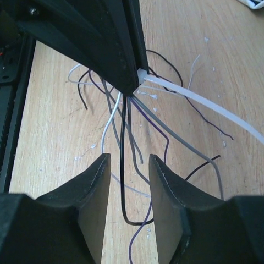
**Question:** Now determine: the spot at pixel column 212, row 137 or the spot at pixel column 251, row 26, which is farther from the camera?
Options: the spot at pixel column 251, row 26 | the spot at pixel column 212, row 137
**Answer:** the spot at pixel column 251, row 26

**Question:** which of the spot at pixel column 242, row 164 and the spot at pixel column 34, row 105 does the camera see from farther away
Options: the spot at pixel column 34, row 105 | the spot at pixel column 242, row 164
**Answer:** the spot at pixel column 34, row 105

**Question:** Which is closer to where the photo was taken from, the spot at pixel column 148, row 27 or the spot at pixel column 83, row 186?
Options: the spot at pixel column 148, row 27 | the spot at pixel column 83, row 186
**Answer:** the spot at pixel column 83, row 186

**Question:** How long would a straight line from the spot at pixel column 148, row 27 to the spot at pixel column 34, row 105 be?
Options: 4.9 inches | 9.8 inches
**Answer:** 9.8 inches

